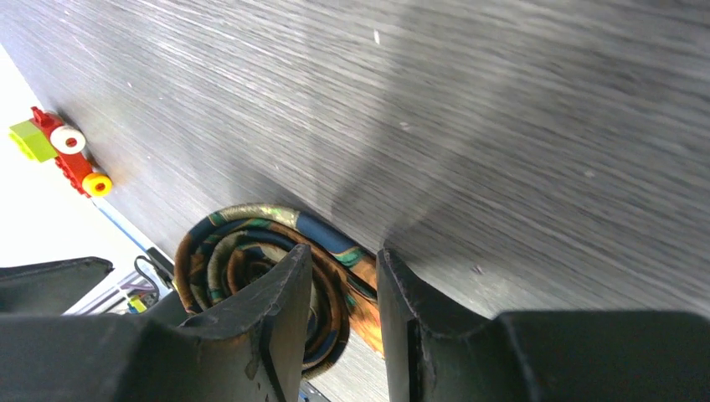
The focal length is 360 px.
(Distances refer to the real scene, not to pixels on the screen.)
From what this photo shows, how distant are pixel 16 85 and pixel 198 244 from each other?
475mm

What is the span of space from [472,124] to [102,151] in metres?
0.398

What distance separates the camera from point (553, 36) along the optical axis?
0.069 metres

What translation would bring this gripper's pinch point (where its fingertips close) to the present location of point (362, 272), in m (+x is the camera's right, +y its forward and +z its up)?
(0.008, 0.007, -0.011)

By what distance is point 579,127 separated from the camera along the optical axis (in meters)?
0.076

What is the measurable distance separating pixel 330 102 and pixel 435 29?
45 mm

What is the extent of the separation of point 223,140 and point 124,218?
1.446 feet

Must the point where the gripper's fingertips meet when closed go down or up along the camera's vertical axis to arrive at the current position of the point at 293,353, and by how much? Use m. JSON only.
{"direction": "down", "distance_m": 0.020}

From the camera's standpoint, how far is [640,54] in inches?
2.46

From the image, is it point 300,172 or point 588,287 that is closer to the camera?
point 588,287

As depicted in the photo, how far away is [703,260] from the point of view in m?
0.076

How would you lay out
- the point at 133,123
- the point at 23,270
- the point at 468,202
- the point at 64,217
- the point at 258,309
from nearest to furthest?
the point at 258,309
the point at 468,202
the point at 23,270
the point at 133,123
the point at 64,217

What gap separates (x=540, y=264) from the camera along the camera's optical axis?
0.103 meters

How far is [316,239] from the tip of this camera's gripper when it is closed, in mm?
18

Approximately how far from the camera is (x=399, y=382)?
0.256 feet

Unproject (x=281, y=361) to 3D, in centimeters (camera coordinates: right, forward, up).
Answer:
(-1.5, 7.8, -3.4)

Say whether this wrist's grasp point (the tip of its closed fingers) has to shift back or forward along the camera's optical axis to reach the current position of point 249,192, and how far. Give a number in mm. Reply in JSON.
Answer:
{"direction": "forward", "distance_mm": 50}

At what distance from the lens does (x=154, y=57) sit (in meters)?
0.177

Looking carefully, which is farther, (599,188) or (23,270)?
(23,270)

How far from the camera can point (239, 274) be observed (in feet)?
0.612

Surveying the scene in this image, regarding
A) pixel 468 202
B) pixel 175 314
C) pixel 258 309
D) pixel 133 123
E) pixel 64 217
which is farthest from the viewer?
pixel 64 217

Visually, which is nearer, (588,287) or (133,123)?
(588,287)

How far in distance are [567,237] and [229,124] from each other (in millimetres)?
144

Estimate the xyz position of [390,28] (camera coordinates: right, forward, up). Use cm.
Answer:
(1.0, 9.0, 4.4)

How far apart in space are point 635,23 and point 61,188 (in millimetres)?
728

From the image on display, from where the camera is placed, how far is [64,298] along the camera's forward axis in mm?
199

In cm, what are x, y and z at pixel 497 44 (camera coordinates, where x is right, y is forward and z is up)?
(3.1, 7.6, 3.4)
